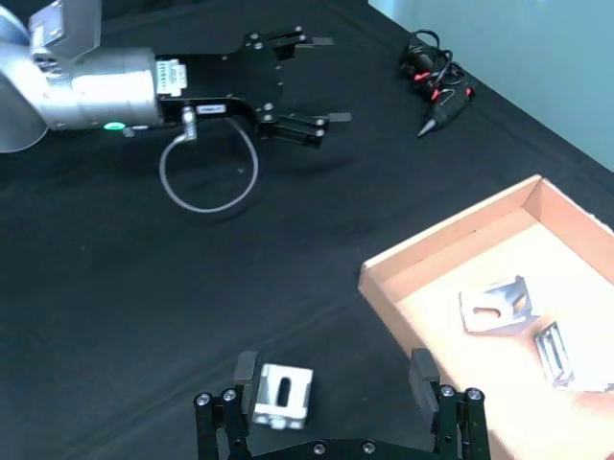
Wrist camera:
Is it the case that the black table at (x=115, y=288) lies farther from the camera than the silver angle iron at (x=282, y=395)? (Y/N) Y
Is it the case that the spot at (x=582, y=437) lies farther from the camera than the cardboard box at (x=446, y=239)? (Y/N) N
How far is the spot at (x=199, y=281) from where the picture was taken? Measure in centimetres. Around 32.0 cm.
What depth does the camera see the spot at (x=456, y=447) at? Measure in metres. I'd estimate 0.114 m.
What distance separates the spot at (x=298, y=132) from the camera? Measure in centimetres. That's 29.6 cm.
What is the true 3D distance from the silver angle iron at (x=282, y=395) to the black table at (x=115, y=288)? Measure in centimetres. Roughly 16.5 cm in a straight line.
